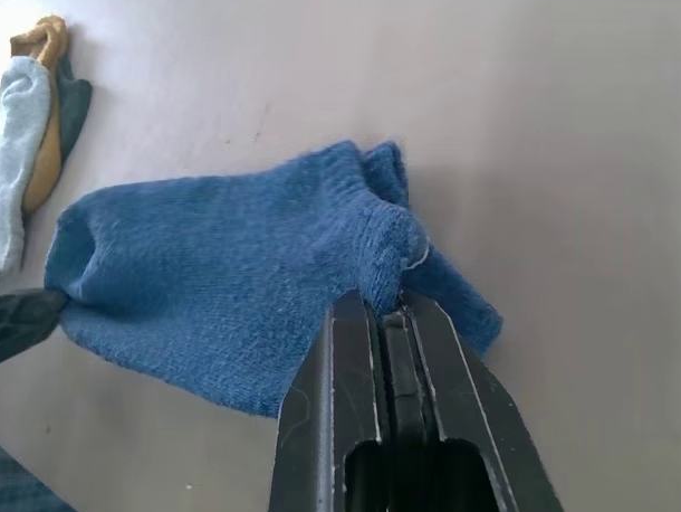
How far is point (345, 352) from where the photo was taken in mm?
68

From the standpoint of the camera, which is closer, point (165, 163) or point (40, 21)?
point (165, 163)

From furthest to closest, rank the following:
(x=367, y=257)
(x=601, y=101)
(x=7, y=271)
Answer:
(x=7, y=271)
(x=601, y=101)
(x=367, y=257)

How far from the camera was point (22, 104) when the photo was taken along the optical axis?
32.1cm

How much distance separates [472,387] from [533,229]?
0.268 feet

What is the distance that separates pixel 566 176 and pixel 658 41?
44 mm

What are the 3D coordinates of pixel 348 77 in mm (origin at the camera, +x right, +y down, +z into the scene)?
(4, -75, 186)

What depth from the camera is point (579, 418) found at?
11.4cm

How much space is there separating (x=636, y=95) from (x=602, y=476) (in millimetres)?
103

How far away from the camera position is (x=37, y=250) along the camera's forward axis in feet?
1.009

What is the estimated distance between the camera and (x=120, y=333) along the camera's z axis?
165 mm

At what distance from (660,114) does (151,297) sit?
0.568ft

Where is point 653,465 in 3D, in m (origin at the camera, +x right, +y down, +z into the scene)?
(0.074, 0.050, 0.105)

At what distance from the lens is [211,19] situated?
255mm

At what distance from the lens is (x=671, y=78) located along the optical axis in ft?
0.400

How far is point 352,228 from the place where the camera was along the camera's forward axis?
0.369 feet

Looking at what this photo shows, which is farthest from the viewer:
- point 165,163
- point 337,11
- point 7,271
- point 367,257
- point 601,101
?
point 7,271

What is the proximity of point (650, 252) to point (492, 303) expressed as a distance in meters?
0.042

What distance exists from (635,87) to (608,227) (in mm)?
42

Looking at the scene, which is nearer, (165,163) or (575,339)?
(575,339)

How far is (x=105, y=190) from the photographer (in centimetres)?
17.8

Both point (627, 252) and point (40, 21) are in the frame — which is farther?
point (40, 21)

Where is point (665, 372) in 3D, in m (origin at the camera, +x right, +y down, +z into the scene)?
(0.079, 0.029, 0.108)
